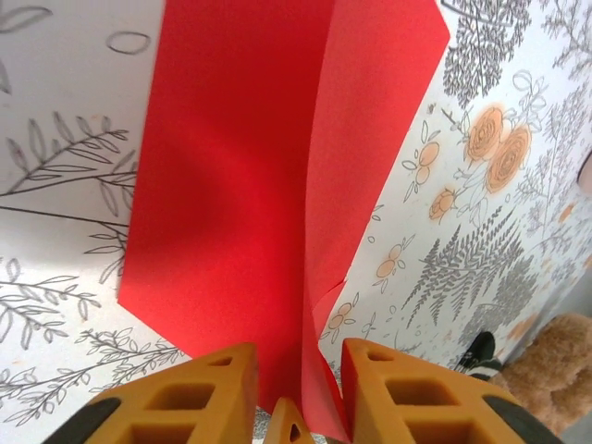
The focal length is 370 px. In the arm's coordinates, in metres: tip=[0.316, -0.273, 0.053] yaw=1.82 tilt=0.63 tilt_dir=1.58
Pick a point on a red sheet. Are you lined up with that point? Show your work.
Red sheet: pixel (264, 170)
Where the gripper would land if it went straight down: (299, 357)
Error right in the image ≈ 0.014 m (measured in the arm's xy plane; from this camera angle, the point appears left of the landing spot)
Error up in the image ≈ 0.036 m
Image right, in the arm's axes = (cos(yaw), sin(yaw)) = (cos(1.82), sin(1.82)) = (-0.247, 0.969)
Image up, in the arm's axes = (-sin(yaw), cos(yaw)) = (-0.969, -0.247)
Move = error right * image right + error up * image up = 0.014 * (-0.247, 0.969) + 0.036 * (-0.969, -0.247) = (-0.038, 0.005) m
New position = tip + move = (0.316, -0.273) + (-0.038, 0.005) = (0.278, -0.268) m
Distance to move = sqrt((-0.038)^2 + 0.005^2) = 0.038 m
Lined up (within 0.02 m)? 0.038 >= 0.02, so no
